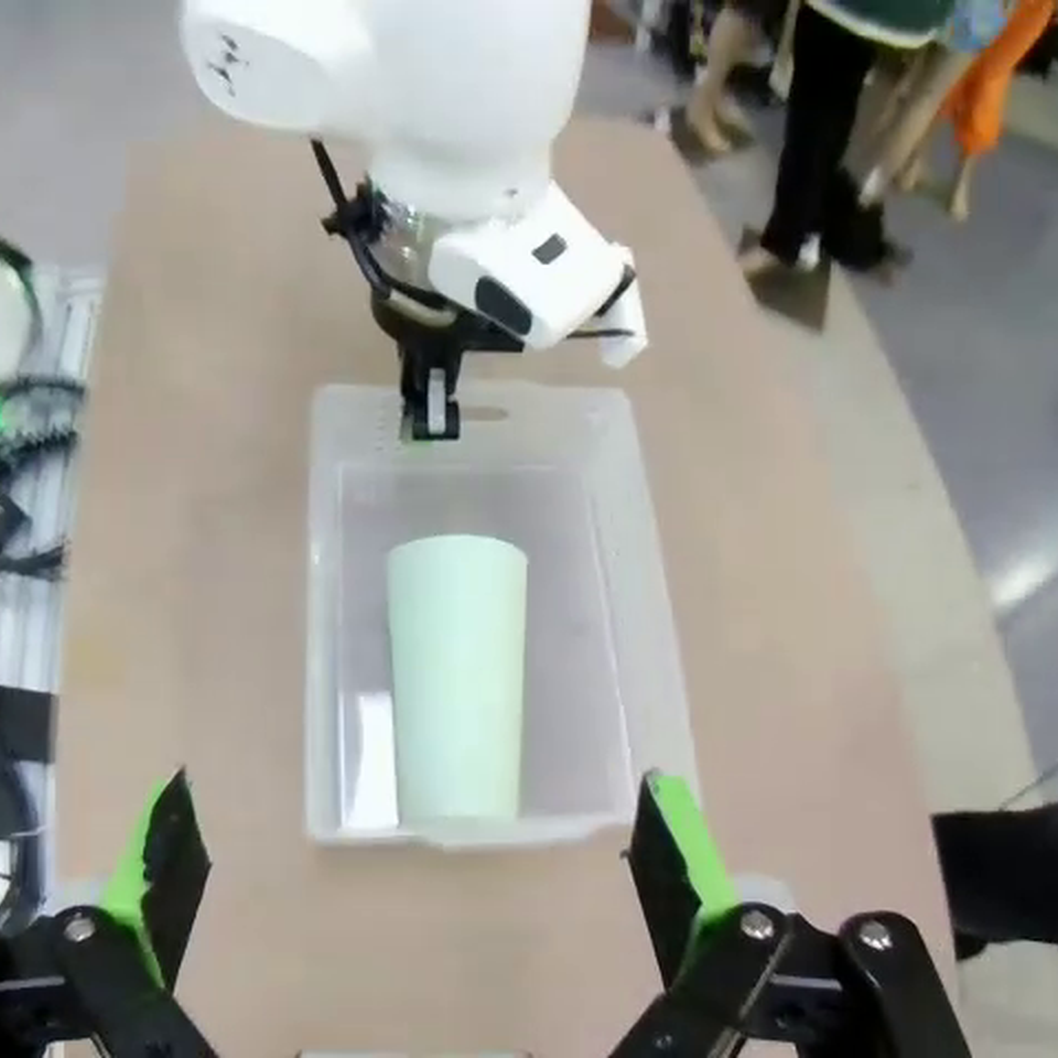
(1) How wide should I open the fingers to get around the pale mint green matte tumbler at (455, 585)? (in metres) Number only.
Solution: 0.071
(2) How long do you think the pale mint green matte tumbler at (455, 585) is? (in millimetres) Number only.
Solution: 153
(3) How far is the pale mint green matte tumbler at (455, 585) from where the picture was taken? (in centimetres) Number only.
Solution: 42.9
